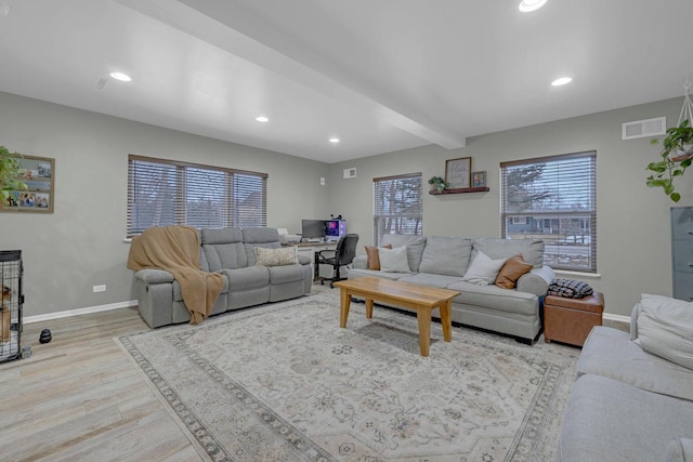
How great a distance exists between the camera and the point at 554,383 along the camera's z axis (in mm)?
2172

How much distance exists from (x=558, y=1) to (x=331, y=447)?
2966 mm

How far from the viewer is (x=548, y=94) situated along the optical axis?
10.7 feet

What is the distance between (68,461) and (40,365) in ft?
4.75

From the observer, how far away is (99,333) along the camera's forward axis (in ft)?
10.2

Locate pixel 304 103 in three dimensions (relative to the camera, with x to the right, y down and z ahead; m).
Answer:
(-0.50, -1.52, 3.59)

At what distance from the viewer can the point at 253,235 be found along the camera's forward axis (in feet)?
16.1

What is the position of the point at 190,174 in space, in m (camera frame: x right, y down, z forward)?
(-2.46, -0.89, 4.75)

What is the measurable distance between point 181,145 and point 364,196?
3.41m

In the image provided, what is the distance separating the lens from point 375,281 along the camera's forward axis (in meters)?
3.56

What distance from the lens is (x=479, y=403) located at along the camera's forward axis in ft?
6.34

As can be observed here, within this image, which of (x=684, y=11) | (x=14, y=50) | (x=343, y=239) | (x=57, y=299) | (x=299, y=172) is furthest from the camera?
(x=299, y=172)

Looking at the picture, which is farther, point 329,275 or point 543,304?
point 329,275

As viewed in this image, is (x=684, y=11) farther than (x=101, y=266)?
No

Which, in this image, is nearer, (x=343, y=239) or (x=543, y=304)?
(x=543, y=304)

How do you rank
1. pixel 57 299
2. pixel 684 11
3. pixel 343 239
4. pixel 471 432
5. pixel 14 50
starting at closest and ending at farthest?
pixel 471 432 < pixel 684 11 < pixel 14 50 < pixel 57 299 < pixel 343 239

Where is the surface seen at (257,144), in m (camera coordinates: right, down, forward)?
(-1.58, -1.54, 5.35)

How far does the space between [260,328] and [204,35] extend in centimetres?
268

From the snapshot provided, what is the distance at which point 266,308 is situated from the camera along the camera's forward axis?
4.02 m

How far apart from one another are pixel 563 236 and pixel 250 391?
14.0ft

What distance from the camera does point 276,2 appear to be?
197 centimetres

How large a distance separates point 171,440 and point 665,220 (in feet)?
16.4

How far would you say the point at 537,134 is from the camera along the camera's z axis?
4207 mm
